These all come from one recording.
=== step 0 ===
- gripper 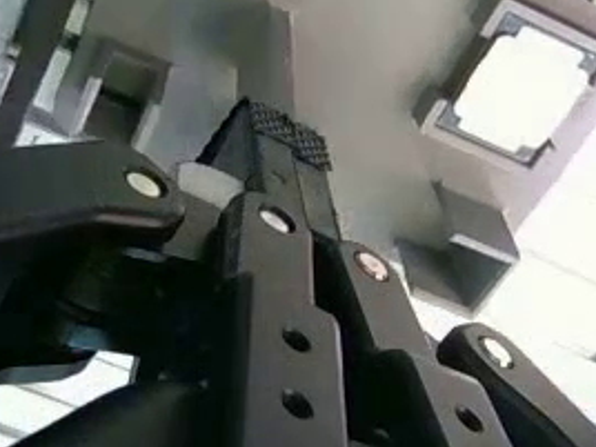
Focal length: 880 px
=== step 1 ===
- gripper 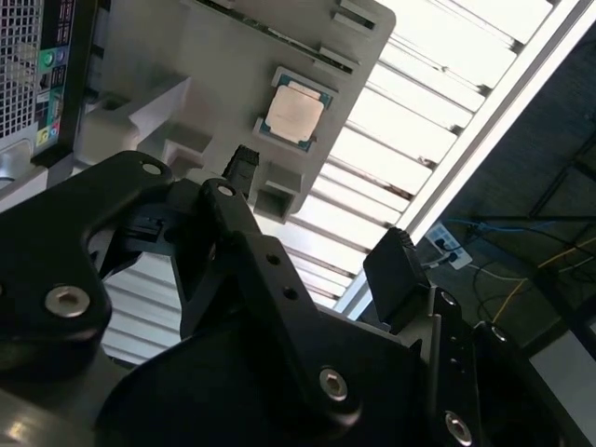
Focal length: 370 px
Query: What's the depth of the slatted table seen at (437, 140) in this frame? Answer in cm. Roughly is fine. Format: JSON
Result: {"estimate_cm": 35}
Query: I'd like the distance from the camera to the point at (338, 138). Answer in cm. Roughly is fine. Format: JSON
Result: {"estimate_cm": 35}
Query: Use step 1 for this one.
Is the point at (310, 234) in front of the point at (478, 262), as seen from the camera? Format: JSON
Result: {"estimate": true}
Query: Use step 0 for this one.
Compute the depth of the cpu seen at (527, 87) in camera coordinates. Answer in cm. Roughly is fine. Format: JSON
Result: {"estimate_cm": 36}
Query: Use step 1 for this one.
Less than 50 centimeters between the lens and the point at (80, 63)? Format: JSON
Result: {"estimate": true}
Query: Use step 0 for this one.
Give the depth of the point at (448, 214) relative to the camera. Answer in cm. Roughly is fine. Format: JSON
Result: {"estimate_cm": 39}
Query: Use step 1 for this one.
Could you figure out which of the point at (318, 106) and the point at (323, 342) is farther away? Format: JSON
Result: {"estimate": "point at (318, 106)"}
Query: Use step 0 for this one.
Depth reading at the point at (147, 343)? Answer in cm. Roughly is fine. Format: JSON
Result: {"estimate_cm": 12}
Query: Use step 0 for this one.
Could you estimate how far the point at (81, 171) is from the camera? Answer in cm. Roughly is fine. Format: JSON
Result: {"estimate_cm": 11}
